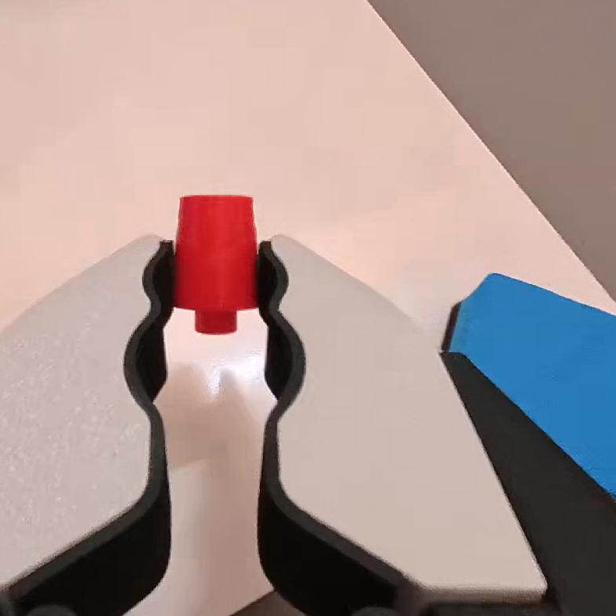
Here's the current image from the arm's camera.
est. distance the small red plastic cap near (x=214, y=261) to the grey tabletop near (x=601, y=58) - 0.221 metres
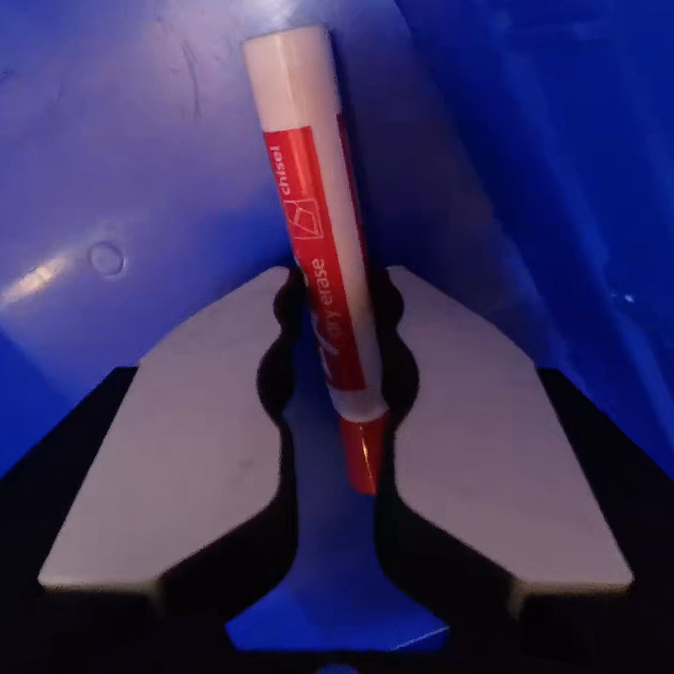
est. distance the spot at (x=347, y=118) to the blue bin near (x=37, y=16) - 0.070 metres
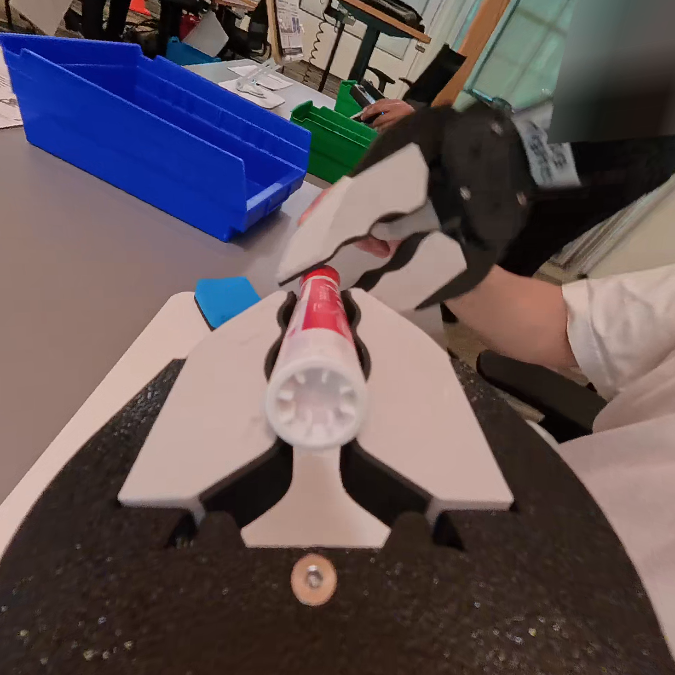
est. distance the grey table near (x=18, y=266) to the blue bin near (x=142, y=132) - 0.177 metres
